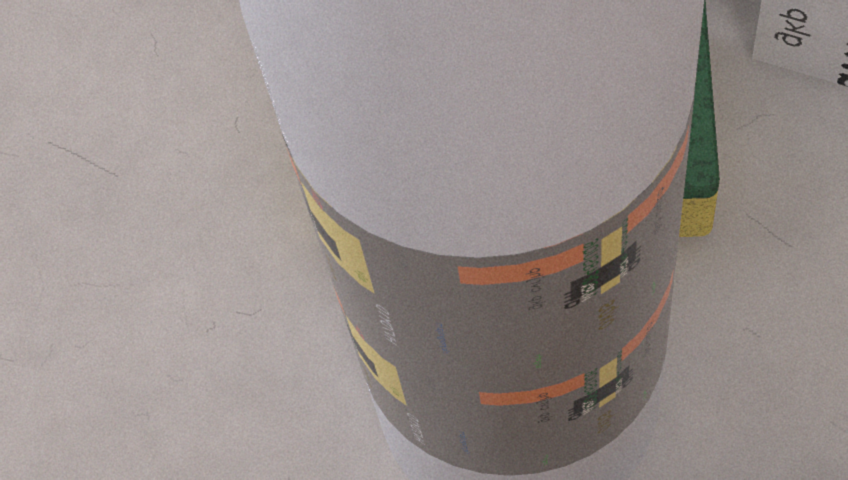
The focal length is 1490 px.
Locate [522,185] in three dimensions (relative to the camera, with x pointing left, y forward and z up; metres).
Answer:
(-0.015, 0.232, 0.009)

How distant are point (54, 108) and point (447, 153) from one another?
26.7cm

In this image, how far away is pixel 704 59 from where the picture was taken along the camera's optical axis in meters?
0.41

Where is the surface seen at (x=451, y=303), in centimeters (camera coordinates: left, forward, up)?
(-0.5, 26.9, -1.2)

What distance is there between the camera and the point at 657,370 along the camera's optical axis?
34.8 cm

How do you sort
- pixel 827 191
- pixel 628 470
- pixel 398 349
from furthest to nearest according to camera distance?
1. pixel 827 191
2. pixel 628 470
3. pixel 398 349

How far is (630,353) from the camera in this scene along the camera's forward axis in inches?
12.33

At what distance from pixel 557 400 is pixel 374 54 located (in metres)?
0.12

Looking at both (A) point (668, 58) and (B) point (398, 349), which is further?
(B) point (398, 349)

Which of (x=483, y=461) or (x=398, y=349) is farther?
(x=483, y=461)

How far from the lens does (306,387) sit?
0.41 meters

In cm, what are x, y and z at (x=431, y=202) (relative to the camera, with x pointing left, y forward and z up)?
(-0.1, 23.7, 0.6)

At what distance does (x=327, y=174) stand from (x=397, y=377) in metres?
0.08

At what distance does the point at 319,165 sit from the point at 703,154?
177 millimetres

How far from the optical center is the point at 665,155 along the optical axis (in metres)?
0.25

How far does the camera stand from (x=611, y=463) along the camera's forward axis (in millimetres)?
364

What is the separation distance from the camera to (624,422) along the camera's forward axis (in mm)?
347

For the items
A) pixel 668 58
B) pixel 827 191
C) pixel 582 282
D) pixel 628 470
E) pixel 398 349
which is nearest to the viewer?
pixel 668 58

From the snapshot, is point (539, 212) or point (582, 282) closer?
point (539, 212)

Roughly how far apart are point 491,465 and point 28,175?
18.7cm

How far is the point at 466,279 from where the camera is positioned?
10.23 inches

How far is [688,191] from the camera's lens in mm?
394
